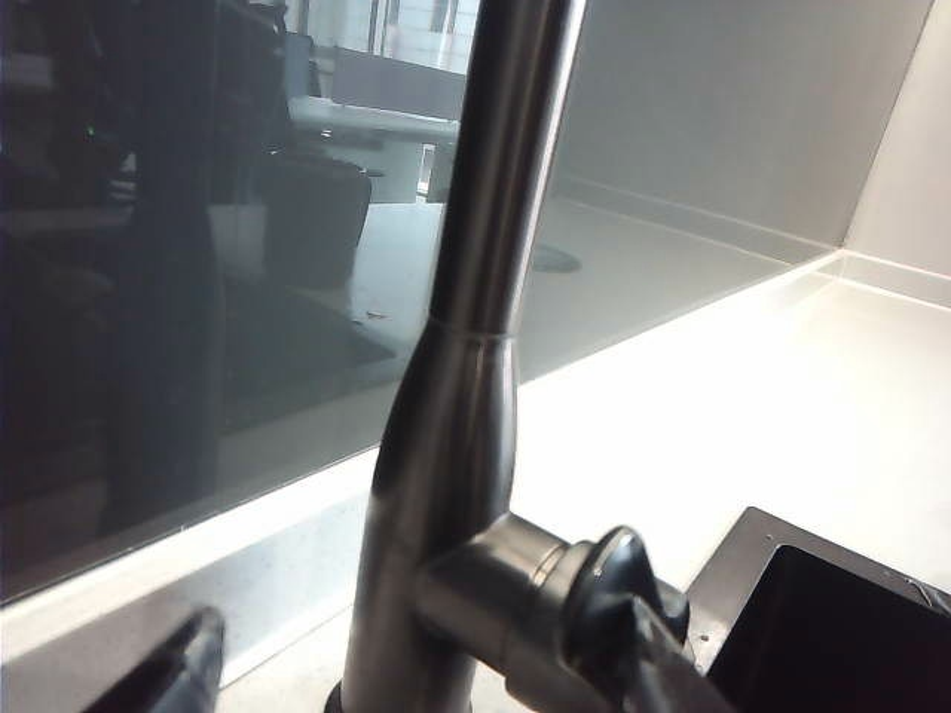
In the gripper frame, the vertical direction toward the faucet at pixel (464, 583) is down.
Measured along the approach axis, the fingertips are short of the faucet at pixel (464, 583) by 6.1 cm.
